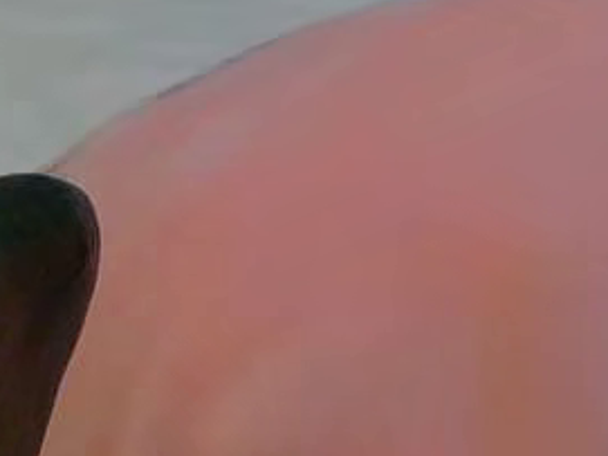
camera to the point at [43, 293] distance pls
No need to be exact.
It's roughly 9 centimeters from the lens.
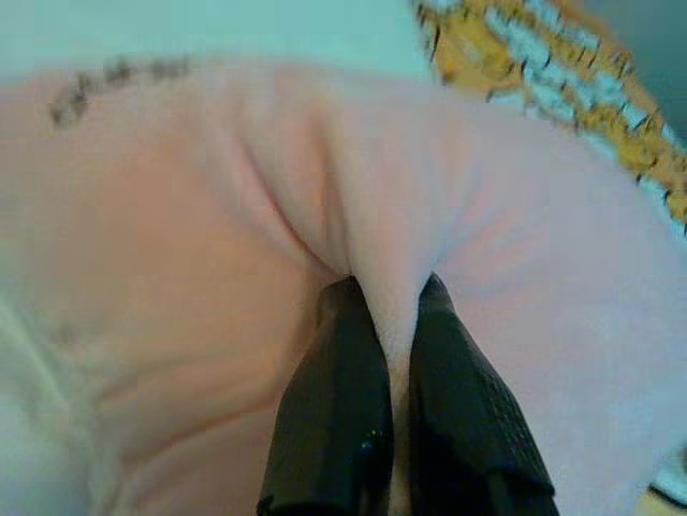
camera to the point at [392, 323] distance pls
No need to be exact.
It's roughly 7 centimeters from the lens.
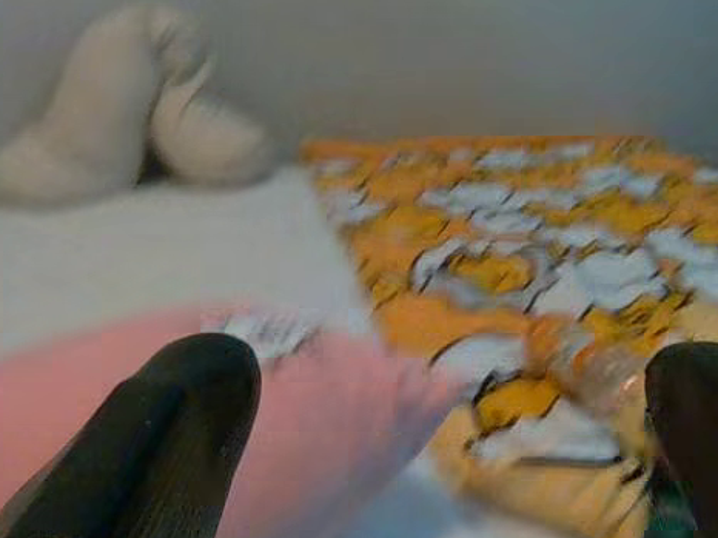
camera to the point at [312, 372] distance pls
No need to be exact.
It's roughly 34 centimeters from the lens.
